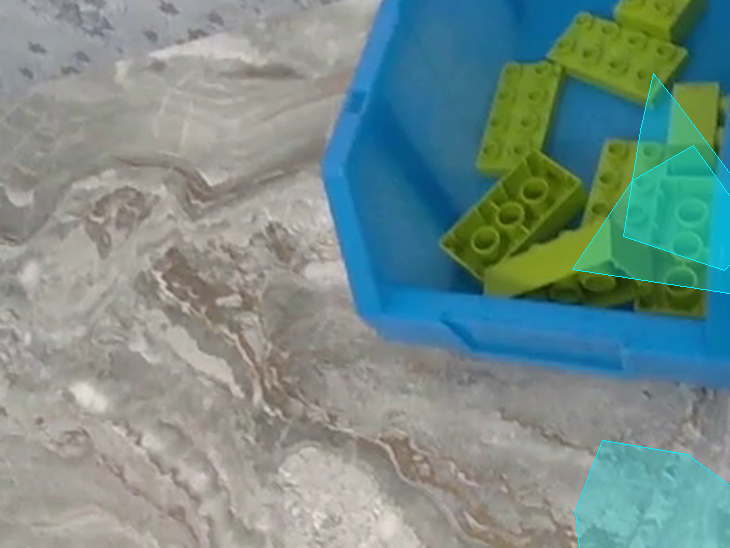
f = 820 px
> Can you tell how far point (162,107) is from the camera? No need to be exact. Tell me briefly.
Maybe 55 cm.
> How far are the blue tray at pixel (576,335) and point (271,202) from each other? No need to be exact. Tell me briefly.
Estimated: 23 cm.
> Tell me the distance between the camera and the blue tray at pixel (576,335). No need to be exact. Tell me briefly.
30 cm, roughly.
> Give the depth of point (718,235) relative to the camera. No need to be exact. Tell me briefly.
Roughly 25 cm from the viewpoint.
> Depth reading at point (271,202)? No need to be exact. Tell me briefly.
Roughly 47 cm from the viewpoint.
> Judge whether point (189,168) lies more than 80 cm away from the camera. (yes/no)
No
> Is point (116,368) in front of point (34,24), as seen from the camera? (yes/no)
Yes
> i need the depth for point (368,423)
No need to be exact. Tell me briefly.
Maybe 38 cm.
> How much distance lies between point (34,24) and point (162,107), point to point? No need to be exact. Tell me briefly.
About 13 cm.
